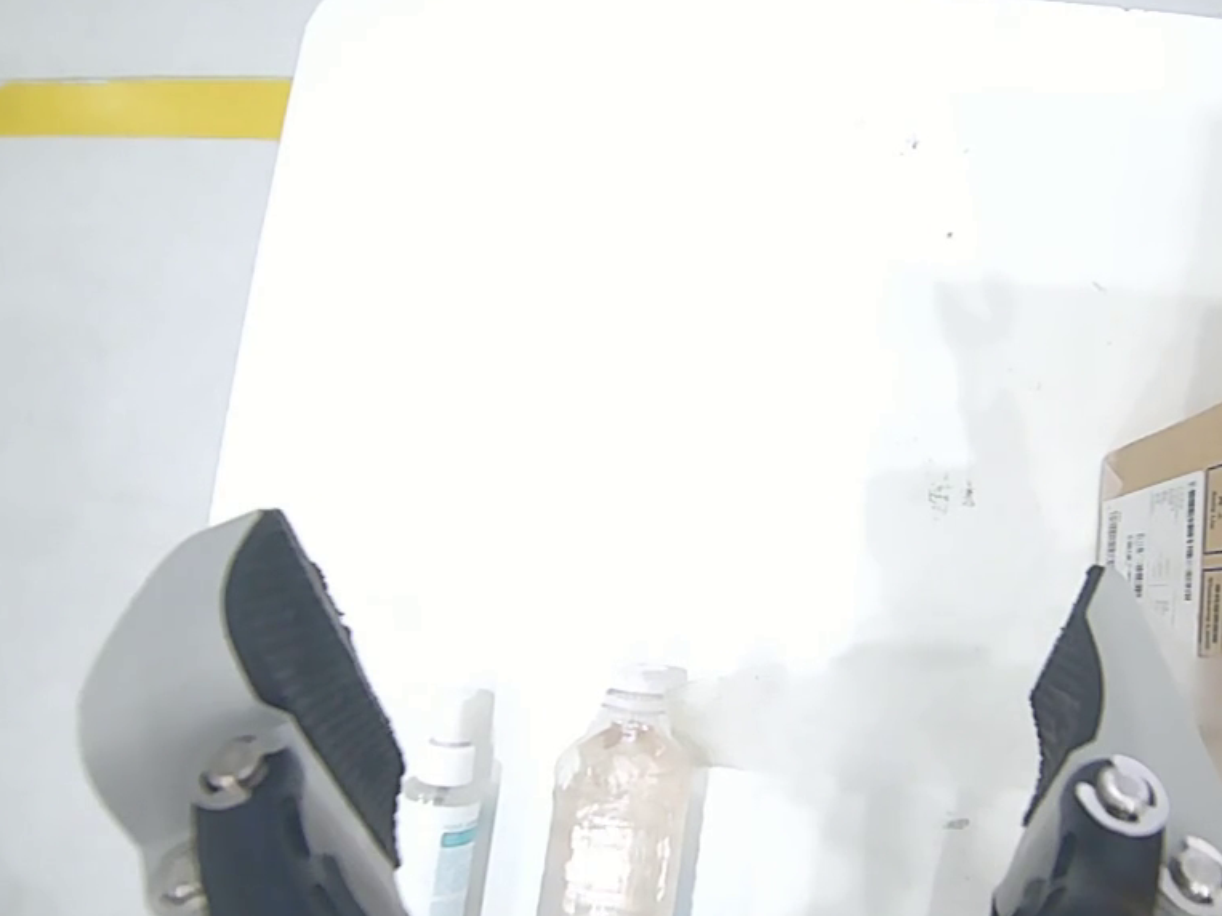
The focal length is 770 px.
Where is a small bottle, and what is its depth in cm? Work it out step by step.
Position in the image: (622, 783)
Opposite edges: (550, 836), (680, 852)
Size in the image = √((680 - 550)² + (852 - 836)²) = 131 px
Real size ≈ 6.4 cm
Depth = focal length · real size / size in the image = 770 · 6.4 / 131 = 37.6 cm
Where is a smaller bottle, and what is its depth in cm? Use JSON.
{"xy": [438, 795], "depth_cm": 37.8}
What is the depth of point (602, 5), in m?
0.440
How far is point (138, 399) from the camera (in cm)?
111.7
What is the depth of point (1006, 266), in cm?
40.6
